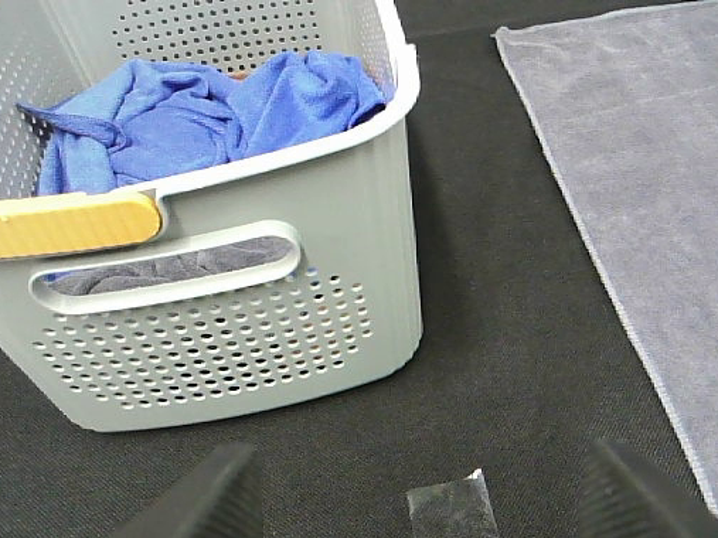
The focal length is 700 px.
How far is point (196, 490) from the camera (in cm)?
9.7
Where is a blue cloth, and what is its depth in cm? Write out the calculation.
Location: (160, 119)
Opposite edges: (50, 142), (361, 68)
Span in pixels = √((361 − 50)² + (142 − 68)²) = 320 px
Actual span ≈ 22.4 cm
Distance from the camera = focal length × actual span ÷ span in pixels = 700 × 22.4 ÷ 320 = 49.0 cm
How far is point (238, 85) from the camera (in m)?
0.511
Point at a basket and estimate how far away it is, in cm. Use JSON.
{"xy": [317, 322], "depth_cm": 36.9}
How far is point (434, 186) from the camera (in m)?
0.549
